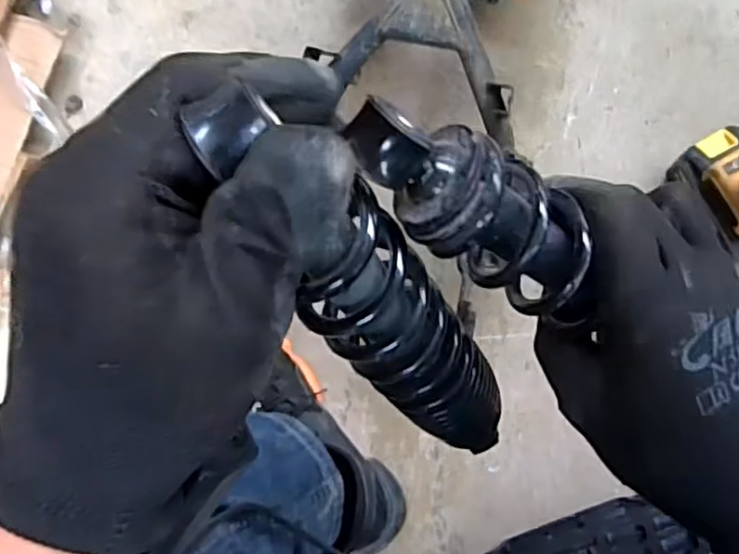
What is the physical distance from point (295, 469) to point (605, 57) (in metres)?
0.530

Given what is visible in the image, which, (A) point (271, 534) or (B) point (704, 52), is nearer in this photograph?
(A) point (271, 534)

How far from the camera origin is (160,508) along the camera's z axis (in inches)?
7.79

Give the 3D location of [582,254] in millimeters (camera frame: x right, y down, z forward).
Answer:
(77, -9, 229)

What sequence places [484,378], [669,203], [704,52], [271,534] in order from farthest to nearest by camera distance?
[704,52], [271,534], [484,378], [669,203]

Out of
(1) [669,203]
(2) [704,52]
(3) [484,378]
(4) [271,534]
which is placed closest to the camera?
(1) [669,203]

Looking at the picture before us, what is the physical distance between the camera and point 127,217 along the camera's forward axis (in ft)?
0.551

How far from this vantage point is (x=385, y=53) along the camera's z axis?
725 mm

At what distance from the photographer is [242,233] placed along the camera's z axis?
0.163 m

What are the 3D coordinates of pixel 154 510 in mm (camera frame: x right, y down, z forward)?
(-55, 62, 195)

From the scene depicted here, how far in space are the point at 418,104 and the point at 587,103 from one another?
0.613ft

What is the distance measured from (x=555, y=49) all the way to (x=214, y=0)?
398mm

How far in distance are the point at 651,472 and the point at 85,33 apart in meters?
0.765

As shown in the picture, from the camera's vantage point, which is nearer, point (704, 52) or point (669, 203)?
point (669, 203)

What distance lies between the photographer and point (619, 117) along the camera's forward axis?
68.8 centimetres

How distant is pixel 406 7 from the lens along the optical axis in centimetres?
58.4

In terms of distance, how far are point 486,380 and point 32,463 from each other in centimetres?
22.8

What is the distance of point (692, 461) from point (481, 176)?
4.91 inches

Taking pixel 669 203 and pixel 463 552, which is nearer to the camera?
pixel 669 203

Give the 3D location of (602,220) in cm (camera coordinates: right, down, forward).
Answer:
(8.4, -2.1, 22.7)

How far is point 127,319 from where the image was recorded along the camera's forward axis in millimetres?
169

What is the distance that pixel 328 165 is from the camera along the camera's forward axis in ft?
0.476

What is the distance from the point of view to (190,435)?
0.184 meters
